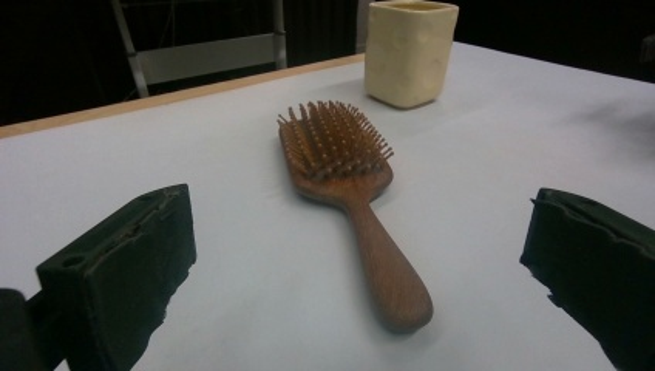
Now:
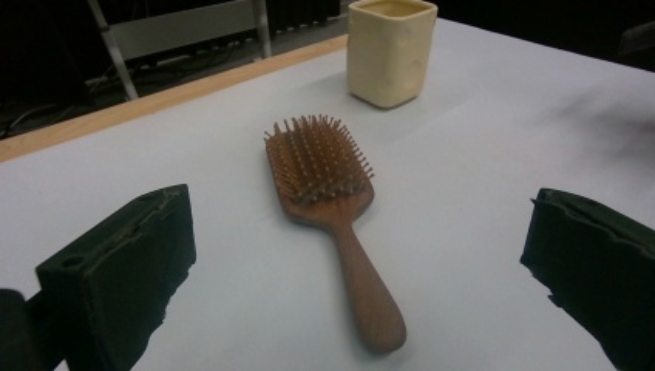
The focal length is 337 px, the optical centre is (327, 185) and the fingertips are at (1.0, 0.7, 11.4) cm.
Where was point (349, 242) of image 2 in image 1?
[366, 216]
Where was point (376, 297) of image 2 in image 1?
[397, 268]
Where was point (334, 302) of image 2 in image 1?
[347, 278]
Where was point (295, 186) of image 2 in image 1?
[308, 158]
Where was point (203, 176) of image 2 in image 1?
[211, 159]
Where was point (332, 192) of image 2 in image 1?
[349, 165]
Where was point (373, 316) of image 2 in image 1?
[393, 286]
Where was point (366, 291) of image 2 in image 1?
[385, 261]
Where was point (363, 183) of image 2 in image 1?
[381, 163]
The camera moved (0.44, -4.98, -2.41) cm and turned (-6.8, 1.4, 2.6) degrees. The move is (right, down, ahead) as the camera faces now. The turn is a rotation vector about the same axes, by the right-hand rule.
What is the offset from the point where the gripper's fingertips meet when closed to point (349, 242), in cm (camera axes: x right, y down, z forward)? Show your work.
Match in image 1: (366, 216)
Lens distortion: small
Without the rotation = (366, 216) rotated by (6.8, -1.4, -2.6) degrees = (358, 174)
Parallax in y = 174 - 242 = -68 px
Pixels from centre = 174 - 185 = -11 px
Depth = (focal length × move down - pixels from centre × move ahead) / parallax = (337 × (-4.98) - (-11) × (-2.41)) / (-68) = (-1678.26 - 26.51) / (-68) = -1704.77 / (-68) = 25.1 cm
Right of the camera = (x - centre x) × depth / focal length = (349 - 327) × 25.1 / 337 = 1.6 cm
Down from the camera = (y - centre y) × depth / focal length = (242 - 185) × 25.1 / 337 = 4.2 cm
From the fingertips = (right, down, depth) - fingertips = (1.6, 4.2, 25.1) - (1.0, 0.7, 11.4) = (0.6, 3.5, 13.7) cm
Between the fingers? no
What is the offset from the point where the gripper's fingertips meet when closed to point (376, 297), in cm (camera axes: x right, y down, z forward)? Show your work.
Match in image 1: (397, 268)
Lens distortion: small
Without the rotation = (397, 268) rotated by (6.8, -1.4, -2.6) degrees = (390, 223)
Parallax in y = 223 - 297 = -74 px
Pixels from centre = 223 - 185 = 38 px
Depth = (focal length × move down - pixels from centre × move ahead) / parallax = (337 × (-4.98) - 38 × (-2.41)) / (-74) = (-1678.26 - (-91.58)) / (-74) = -1586.68 / (-74) = 21.4 cm
Right of the camera = (x - centre x) × depth / focal length = (376 - 327) × 21.4 / 337 = 3.1 cm
Down from the camera = (y - centre y) × depth / focal length = (297 - 185) × 21.4 / 337 = 7.1 cm
From the fingertips = (right, down, depth) - fingertips = (3.1, 7.1, 21.4) - (1.0, 0.7, 11.4) = (2.1, 6.4, 10.0) cm
Between the fingers? no
